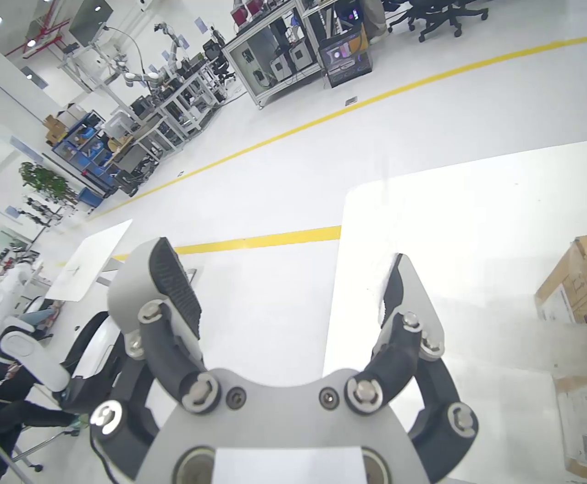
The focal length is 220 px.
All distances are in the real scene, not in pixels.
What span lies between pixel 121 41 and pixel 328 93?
480.0 cm

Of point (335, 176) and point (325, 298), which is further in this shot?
point (335, 176)

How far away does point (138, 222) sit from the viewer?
10.924 ft

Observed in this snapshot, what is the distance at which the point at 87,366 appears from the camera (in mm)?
1329

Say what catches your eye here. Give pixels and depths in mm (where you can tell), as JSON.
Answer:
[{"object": "box", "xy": [564, 284]}, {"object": "worktop", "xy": [458, 220], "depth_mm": 416}]

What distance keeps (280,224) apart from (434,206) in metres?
1.304

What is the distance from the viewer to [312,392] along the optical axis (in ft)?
0.197

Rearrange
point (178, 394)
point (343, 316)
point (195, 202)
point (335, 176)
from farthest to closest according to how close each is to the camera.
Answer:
point (195, 202) > point (335, 176) > point (343, 316) > point (178, 394)

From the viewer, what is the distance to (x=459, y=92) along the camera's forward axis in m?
1.560

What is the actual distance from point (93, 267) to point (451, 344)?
1.764 meters

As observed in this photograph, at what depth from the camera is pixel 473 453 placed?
0.809 feet

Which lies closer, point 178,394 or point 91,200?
point 178,394

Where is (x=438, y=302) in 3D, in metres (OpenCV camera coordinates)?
(0.257, 0.097, 0.359)

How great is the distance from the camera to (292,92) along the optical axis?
10.409ft

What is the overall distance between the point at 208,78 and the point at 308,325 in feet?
18.935

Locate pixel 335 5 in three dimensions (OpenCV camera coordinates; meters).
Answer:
(0.582, -2.777, 2.333)

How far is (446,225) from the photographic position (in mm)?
424

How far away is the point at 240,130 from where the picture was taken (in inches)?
132.13
